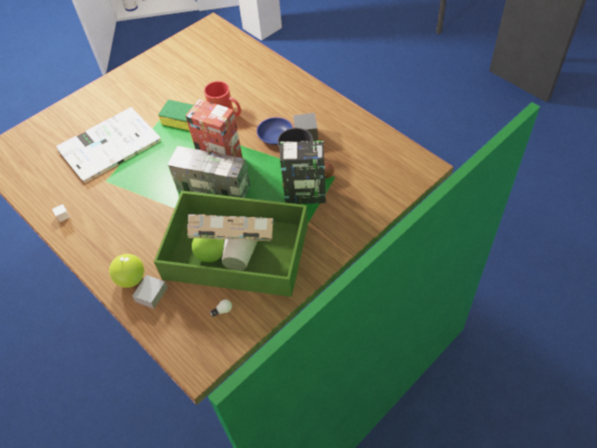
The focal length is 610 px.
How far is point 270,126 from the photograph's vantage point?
5.468 ft

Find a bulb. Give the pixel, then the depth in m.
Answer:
(221,308), 1.328 m

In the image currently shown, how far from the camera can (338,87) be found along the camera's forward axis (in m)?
2.821

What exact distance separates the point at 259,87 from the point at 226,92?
12.9 cm

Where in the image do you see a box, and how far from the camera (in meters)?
(229, 228), 1.349 meters

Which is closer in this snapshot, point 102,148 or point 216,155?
point 216,155

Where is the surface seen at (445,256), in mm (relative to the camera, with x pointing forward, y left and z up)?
(1366, -332, -73)

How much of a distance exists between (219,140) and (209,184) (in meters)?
0.108

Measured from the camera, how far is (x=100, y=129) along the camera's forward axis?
1688mm

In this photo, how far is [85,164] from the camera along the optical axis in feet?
5.294

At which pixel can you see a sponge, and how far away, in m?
[174, 114], 1.672 m

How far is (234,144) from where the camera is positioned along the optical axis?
5.075 ft

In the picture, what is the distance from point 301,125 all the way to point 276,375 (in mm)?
763

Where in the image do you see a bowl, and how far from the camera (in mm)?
(272, 129), 1665 mm

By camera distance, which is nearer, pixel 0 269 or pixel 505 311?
pixel 505 311

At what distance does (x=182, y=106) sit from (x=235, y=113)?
147mm

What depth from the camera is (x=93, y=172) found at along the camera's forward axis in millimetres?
1596

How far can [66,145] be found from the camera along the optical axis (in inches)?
65.32

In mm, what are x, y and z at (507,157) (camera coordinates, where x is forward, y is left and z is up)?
(1280, -446, 142)

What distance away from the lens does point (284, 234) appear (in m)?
1.457
